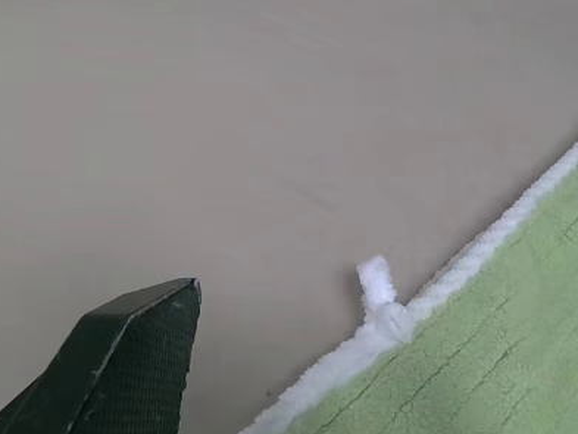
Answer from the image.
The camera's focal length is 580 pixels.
camera-nearest of the spot at pixel (436, 359) and the spot at pixel (415, 242): the spot at pixel (436, 359)
direct distance the spot at pixel (443, 178)–the spot at pixel (175, 424): 198 mm
extra camera distance the spot at pixel (439, 327) compared to the spot at pixel (166, 333): 106 mm
which nearer the spot at pixel (124, 346) or the spot at pixel (443, 178): the spot at pixel (124, 346)
depth reading for the spot at pixel (175, 424): 92 mm
the spot at pixel (124, 346) / the spot at pixel (439, 327) distance: 143 mm
